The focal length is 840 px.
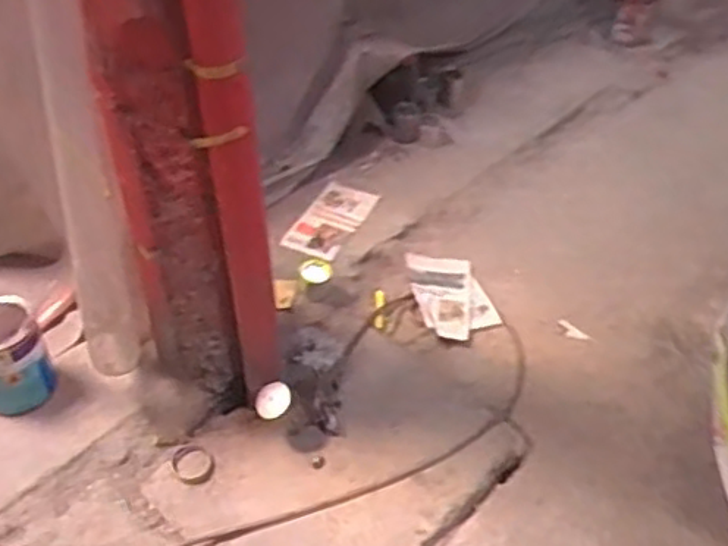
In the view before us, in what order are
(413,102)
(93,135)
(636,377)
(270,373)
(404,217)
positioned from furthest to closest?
(413,102) > (404,217) > (636,377) > (270,373) > (93,135)

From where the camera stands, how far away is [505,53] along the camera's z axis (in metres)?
2.539

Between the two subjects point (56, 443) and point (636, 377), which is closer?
point (56, 443)

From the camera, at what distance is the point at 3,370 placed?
4.826 feet

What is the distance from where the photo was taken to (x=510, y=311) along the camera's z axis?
195.2cm

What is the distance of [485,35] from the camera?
2.539 m

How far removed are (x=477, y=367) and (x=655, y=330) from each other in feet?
1.437

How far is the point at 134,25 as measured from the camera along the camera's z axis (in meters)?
1.094

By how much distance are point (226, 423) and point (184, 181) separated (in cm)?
57.2

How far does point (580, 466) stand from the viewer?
67.48 inches

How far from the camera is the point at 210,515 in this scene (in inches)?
60.60

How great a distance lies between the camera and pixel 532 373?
1855 mm

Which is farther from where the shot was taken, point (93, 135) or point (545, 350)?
point (545, 350)

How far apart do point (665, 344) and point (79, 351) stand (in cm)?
127.3

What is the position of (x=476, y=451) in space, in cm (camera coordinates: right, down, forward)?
(22.3, 35.5, 169.5)

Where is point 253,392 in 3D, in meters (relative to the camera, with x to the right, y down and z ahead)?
(-0.215, 0.232, 1.630)

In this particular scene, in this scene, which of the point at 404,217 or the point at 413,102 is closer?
the point at 404,217

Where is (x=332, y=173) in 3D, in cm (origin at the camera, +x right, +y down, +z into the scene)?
(-7.8, -24.4, 207.8)

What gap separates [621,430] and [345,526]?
619mm

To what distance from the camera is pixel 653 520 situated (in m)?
1.634

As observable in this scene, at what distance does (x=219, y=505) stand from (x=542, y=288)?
0.920 meters

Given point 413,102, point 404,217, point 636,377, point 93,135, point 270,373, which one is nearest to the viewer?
point 93,135

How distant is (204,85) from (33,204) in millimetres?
608
